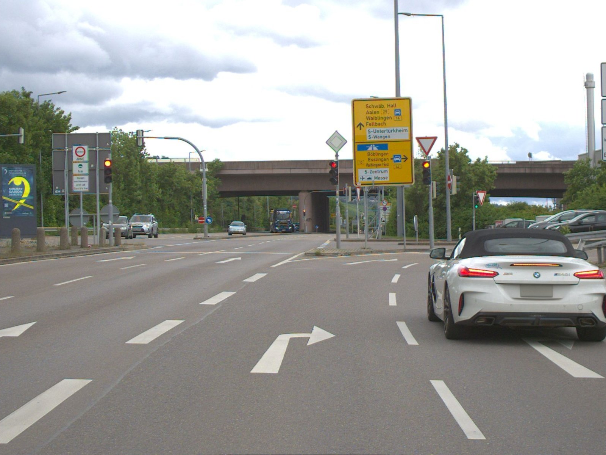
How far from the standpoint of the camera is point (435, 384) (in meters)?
11.5

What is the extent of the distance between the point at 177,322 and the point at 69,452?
8933 millimetres

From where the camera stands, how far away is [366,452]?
8188mm

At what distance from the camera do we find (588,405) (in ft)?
34.0

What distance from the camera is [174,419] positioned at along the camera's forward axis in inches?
370

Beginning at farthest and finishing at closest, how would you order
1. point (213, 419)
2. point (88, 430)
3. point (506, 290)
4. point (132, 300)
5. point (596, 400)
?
1. point (132, 300)
2. point (506, 290)
3. point (596, 400)
4. point (213, 419)
5. point (88, 430)

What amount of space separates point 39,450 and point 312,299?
45.3ft

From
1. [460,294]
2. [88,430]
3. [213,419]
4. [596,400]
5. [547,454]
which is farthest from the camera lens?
[460,294]

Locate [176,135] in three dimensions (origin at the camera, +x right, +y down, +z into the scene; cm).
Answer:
(-770, -554, 7899)

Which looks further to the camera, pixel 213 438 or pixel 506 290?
pixel 506 290

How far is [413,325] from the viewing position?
678 inches

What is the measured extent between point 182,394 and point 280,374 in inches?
62.6

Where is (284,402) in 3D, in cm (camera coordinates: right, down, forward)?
(-15, 137, 1025)

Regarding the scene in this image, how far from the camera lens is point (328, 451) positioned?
8287 millimetres

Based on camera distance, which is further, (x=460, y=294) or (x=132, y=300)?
(x=132, y=300)

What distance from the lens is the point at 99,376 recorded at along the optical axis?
11.5 metres

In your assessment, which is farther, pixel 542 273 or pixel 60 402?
pixel 542 273

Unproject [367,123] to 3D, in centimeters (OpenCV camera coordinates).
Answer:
(241, -386, 4854)

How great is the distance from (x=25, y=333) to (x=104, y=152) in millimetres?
35344

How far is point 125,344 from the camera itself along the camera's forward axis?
46.3ft

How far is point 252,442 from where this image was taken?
848 centimetres

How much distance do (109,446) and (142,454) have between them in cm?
27

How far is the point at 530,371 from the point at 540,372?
0.15 metres
